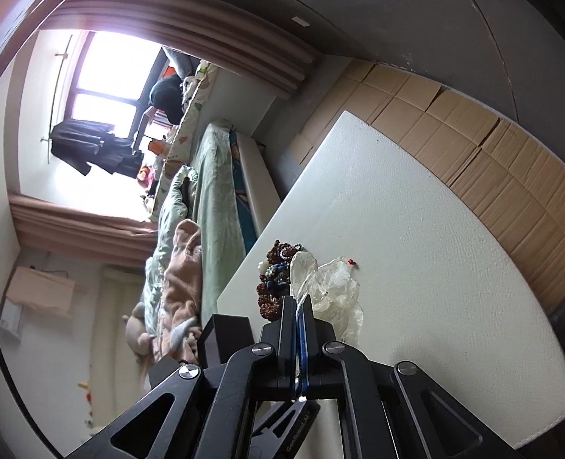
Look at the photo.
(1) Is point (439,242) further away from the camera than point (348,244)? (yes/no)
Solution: No.
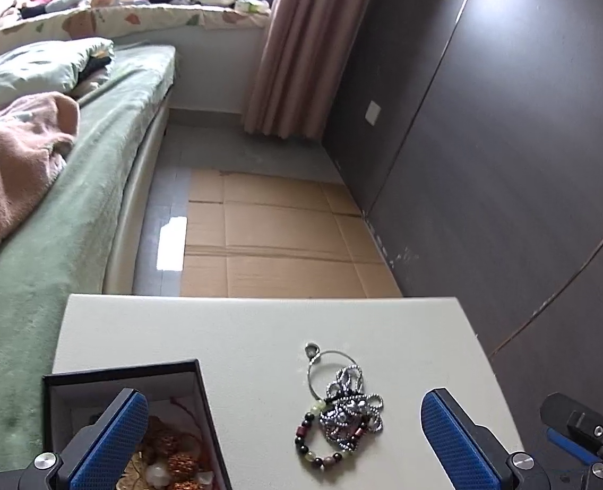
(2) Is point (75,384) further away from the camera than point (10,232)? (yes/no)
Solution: No.
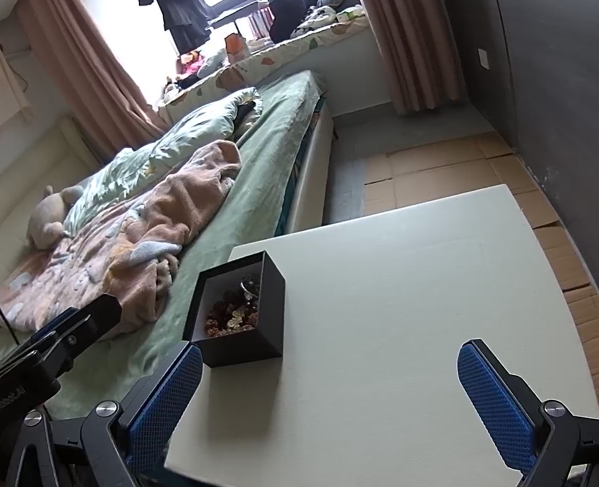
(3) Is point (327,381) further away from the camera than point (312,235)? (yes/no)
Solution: No.
